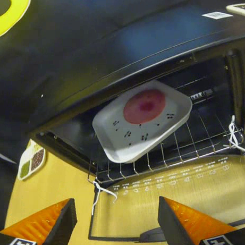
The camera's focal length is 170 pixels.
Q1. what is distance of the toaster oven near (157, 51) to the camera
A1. 0.148 m

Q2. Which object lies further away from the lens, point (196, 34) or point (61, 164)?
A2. point (61, 164)

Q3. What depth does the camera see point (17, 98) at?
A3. 0.542 m

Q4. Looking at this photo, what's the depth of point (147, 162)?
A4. 0.249 m

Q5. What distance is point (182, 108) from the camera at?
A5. 0.245 m

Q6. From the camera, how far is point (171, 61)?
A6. 0.126 m

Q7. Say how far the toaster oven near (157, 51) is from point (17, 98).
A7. 0.575 m

